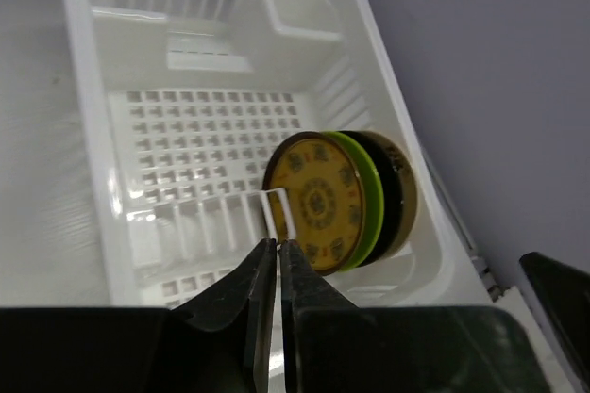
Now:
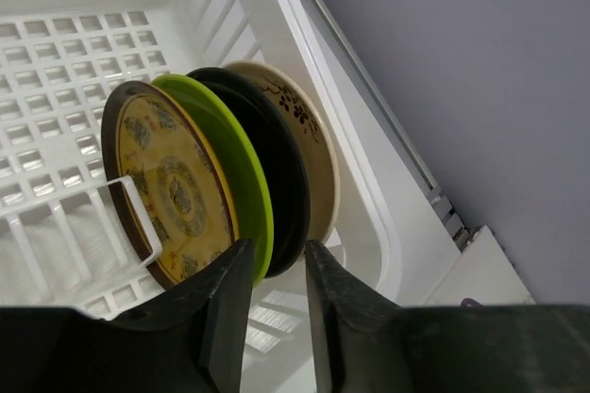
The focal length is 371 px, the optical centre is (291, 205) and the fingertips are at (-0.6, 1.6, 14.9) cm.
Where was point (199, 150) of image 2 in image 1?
[343, 173]
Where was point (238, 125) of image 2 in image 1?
[371, 161]
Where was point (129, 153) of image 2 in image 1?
[282, 175]
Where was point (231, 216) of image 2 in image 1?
[363, 213]
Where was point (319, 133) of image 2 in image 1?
[410, 176]
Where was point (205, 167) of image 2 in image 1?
[344, 184]
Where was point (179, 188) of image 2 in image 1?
[318, 197]
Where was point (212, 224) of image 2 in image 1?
[338, 221]
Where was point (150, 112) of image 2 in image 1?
[310, 150]
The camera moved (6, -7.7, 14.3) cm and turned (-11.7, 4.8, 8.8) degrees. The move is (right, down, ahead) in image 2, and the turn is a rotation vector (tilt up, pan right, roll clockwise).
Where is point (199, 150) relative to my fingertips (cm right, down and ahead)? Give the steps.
Same point in image 1: (343, 173)
Lens distortion: small
With the camera's turn undone = (343, 173) rotated by (11.7, -4.8, -8.8) degrees = (301, 89)
Parallax in x = 301 - 199 = 102 px
Pixels from centre = 301 - 291 = 10 px
Depth = (focal length · move right - pixels from centre · move ahead) / parallax = (371 · 6 - 10 · 14.3) / 102 = (2226 - 143) / 102 = 2083 / 102 = 20.4 cm
Right of the camera = (x - centre x) · depth / focal length = (199 - 291) · 20.4 / 371 = -5.1 cm
Down from the camera = (y - centre y) · depth / focal length = (150 - 205) · 20.4 / 371 = -3.0 cm
From the fingertips = (right, down, depth) - fingertips = (-5.1, -3.0, 20.4) - (-0.6, 1.6, 14.9) = (-4.5, -4.6, 5.5) cm
Between the fingers? no
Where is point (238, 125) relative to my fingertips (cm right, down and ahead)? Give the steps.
Same point in image 1: (371, 161)
Lens distortion: small
With the camera's turn undone = (371, 161) rotated by (11.7, -4.8, -8.8) degrees = (328, 73)
Parallax in x = 328 - 238 = 90 px
Pixels from centre = 328 - 291 = 37 px
Depth = (focal length · move right - pixels from centre · move ahead) / parallax = (371 · 6 - 37 · 14.3) / 90 = (2226 - 529.1) / 90 = 1696.9 / 90 = 18.9 cm
Right of the camera = (x - centre x) · depth / focal length = (238 - 291) · 18.9 / 371 = -2.7 cm
Down from the camera = (y - centre y) · depth / focal length = (125 - 205) · 18.9 / 371 = -4.1 cm
From the fingertips = (right, down, depth) - fingertips = (-2.7, -4.1, 18.9) - (-0.6, 1.6, 14.9) = (-2.1, -5.7, 4.0) cm
Between the fingers? no
